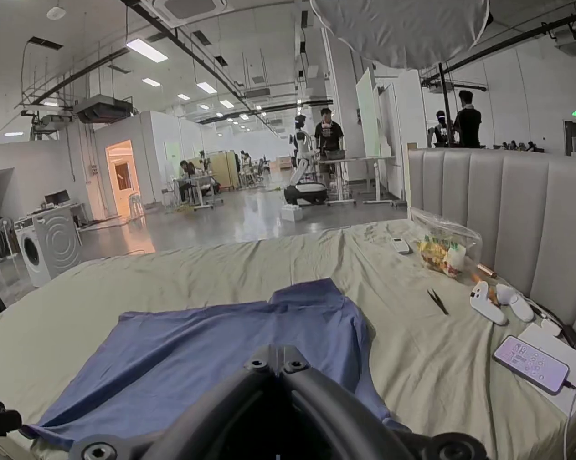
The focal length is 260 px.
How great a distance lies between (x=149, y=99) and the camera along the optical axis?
22.257ft

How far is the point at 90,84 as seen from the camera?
5.484 m

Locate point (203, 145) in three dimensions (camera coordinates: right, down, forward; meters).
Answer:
(-2.574, -2.606, 7.363)

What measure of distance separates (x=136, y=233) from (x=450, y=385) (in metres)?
5.158

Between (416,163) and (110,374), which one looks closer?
(110,374)

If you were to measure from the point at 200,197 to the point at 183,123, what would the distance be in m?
3.034

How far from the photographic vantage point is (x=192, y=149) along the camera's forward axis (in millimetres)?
7351

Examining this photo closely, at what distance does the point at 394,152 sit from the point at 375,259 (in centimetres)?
340.4

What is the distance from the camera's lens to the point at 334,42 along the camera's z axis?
5.143 m

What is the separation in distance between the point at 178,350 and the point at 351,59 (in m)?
6.702

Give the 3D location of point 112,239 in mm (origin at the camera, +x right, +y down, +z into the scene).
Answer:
(-3374, 157, 4242)

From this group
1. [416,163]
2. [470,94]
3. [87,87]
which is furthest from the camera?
[87,87]

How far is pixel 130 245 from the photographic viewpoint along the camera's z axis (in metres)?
3.533

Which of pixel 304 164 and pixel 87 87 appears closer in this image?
pixel 304 164

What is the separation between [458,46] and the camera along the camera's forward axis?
32.25 inches

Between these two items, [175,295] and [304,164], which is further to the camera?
[304,164]

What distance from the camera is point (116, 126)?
20.938ft

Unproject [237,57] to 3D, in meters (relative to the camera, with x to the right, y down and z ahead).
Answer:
(-1.574, -5.583, 7.058)

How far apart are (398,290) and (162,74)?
29.044 feet

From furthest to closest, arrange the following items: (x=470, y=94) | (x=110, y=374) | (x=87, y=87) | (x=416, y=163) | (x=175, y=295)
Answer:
(x=87, y=87), (x=470, y=94), (x=416, y=163), (x=175, y=295), (x=110, y=374)

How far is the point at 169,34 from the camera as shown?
3596 millimetres

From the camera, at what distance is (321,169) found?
4551 millimetres

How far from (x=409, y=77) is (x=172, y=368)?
330.2 centimetres
